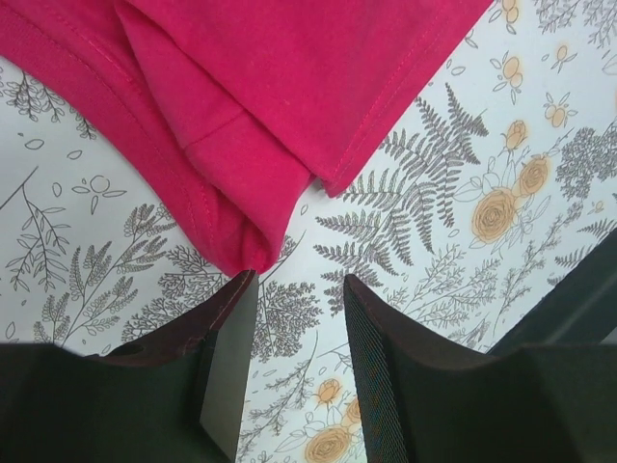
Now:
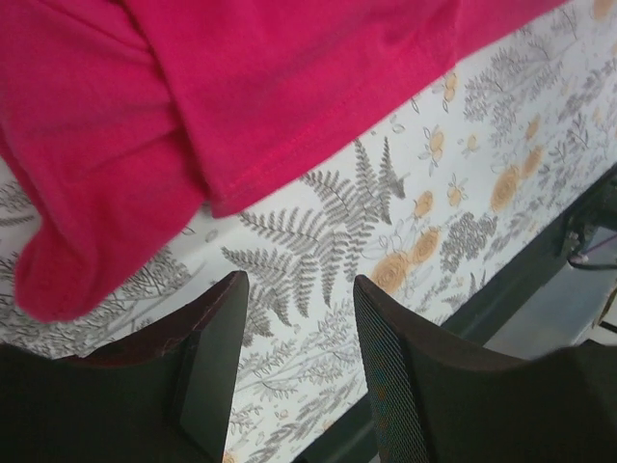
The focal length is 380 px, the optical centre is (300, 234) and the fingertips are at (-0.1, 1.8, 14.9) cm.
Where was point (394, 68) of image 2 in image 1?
[444, 13]
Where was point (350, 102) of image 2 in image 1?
[407, 63]
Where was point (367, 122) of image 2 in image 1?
[427, 74]
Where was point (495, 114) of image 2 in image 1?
[587, 11]
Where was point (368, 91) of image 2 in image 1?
[422, 45]
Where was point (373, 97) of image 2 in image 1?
[428, 50]
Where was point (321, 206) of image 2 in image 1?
[397, 164]
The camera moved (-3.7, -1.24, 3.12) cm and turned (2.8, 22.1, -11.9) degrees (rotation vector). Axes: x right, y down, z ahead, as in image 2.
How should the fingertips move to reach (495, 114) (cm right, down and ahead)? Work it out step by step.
Same point in image 1: (587, 11)
Lens distortion: small
Corrected for the turn = (587, 11) rotated by (-2.8, -22.1, 11.9) degrees = (427, 111)
Disparity in x = 427 - 495 = -68 px
Pixels from centre = 427 - 300 = 127 px
Depth = (focal length · move right - pixels from centre · move ahead) / disparity = (380 · (-3.7) - 127 · 3.12) / (-68) = (-1406 - 396.24) / (-68) = -1802.24 / (-68) = 26.5 cm
Right of the camera ≈ 13.7 cm
Down from the camera ≈ -8.6 cm
From the fingertips = (right, down, depth) - fingertips = (13.7, -8.6, 26.5) - (-0.1, 1.8, 14.9) = (13.8, -10.4, 11.6) cm
Would the fingertips close on that exact spot? no
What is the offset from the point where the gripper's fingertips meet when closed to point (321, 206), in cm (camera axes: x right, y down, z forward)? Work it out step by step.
Same point in image 1: (397, 164)
Lens distortion: small
Corrected for the turn = (397, 164) rotated by (-2.8, -22.1, 11.9) degrees = (259, 191)
Disparity in x = 259 - 321 = -62 px
Pixels from centre = 259 - 300 = -41 px
Depth = (focal length · move right - pixels from centre · move ahead) / disparity = (380 · (-3.7) - (-41) · 3.12) / (-62) = (-1406 - (-127.92)) / (-62) = -1278.08 / (-62) = 20.6 cm
Right of the camera = (x - centre x) · depth / focal length = (321 - 300) · 20.6 / 380 = 1.1 cm
Down from the camera = (y - centre y) · depth / focal length = (206 - 234) · 20.6 / 380 = -1.5 cm
From the fingertips = (right, down, depth) - fingertips = (1.1, -1.5, 20.6) - (-0.1, 1.8, 14.9) = (1.2, -3.3, 5.7) cm
Would the fingertips close on that exact spot? no
